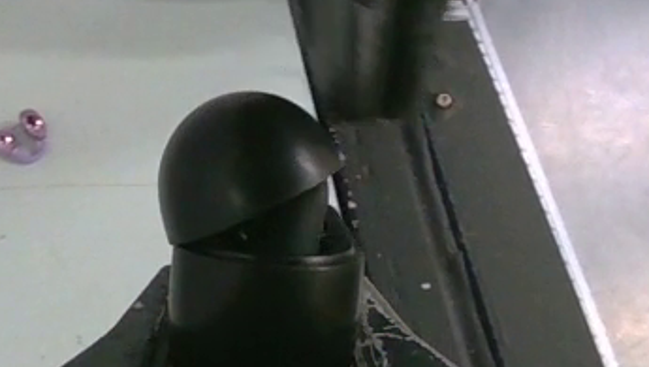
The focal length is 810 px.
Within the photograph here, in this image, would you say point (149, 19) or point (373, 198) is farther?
point (149, 19)

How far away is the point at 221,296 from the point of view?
0.306 feet

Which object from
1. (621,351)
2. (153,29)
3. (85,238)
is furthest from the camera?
(153,29)

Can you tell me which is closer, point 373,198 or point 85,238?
point 85,238

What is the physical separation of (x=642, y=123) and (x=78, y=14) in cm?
37.2

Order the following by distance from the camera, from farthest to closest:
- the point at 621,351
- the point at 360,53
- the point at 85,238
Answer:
the point at 621,351 > the point at 85,238 > the point at 360,53

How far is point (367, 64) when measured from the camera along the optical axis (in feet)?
0.389

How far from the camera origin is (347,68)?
120mm

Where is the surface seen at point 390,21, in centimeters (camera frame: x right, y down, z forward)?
(0.9, -2.3, 11.4)

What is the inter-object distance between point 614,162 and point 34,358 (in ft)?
1.197

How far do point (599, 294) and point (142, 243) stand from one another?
0.256 m

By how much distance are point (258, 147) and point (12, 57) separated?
1.354 ft

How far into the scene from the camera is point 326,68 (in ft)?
0.411

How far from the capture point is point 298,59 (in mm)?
513

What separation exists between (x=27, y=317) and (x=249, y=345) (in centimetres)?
32.2

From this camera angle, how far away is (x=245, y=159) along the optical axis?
0.094 meters

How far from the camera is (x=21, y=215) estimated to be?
41.1 centimetres

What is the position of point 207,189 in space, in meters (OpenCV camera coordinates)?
(-0.014, 0.001, 0.094)

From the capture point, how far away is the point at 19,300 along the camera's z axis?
386 mm

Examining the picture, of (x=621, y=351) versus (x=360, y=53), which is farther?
(x=621, y=351)

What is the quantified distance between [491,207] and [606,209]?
76 millimetres

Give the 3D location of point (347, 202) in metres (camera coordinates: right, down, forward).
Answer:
(0.012, 0.011, 0.459)

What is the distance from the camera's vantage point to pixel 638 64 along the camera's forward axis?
1.899 ft
